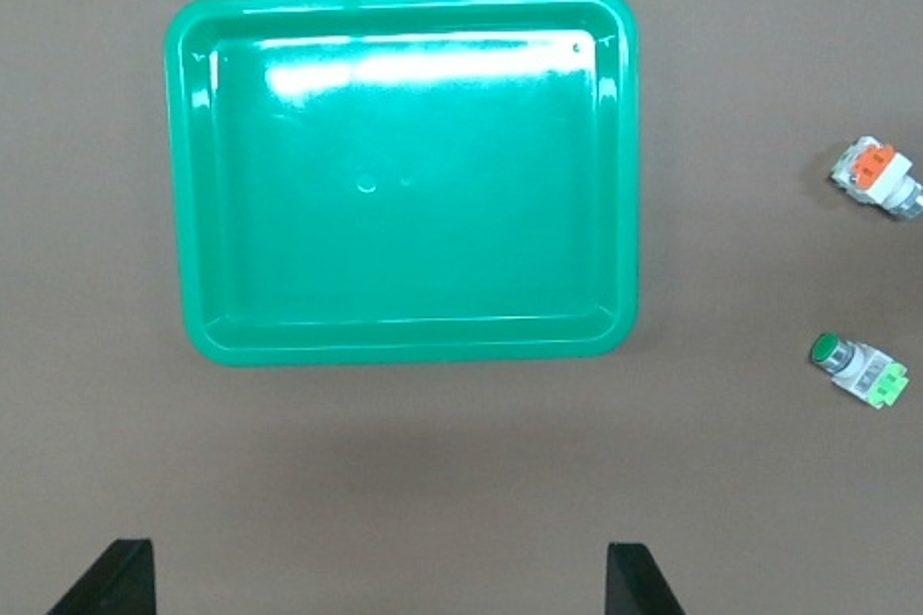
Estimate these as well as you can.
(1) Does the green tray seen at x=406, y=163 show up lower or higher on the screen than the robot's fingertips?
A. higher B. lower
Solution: A.
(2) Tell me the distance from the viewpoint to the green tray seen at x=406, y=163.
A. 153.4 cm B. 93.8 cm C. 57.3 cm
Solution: C.
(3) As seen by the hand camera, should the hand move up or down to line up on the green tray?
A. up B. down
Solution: A.
